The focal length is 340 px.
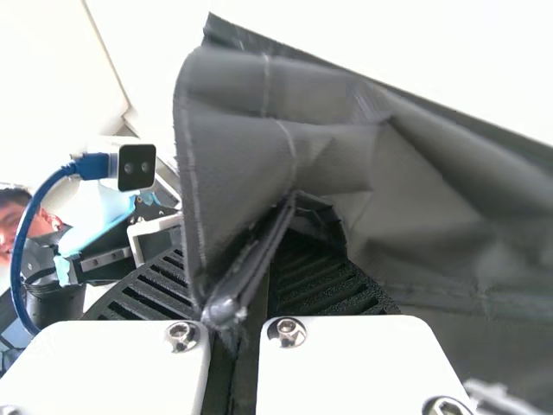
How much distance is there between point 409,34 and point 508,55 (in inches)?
4.57

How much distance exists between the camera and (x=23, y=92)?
103.2cm

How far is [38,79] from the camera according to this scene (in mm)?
1041

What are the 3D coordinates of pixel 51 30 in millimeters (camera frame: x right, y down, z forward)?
(-669, -522, 996)

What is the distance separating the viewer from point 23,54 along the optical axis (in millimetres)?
976

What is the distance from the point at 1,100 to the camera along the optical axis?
3.286 ft

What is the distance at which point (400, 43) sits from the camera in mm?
444

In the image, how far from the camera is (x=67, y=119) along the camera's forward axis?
3.875 feet

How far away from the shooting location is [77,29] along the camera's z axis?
3.429ft

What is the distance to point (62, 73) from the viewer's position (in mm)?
1085

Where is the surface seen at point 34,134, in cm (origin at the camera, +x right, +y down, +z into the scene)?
(-81.0, -24.2, 112.2)

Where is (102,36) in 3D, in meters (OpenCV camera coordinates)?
(-0.574, -0.559, 1.103)

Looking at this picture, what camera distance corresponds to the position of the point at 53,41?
39.96 inches
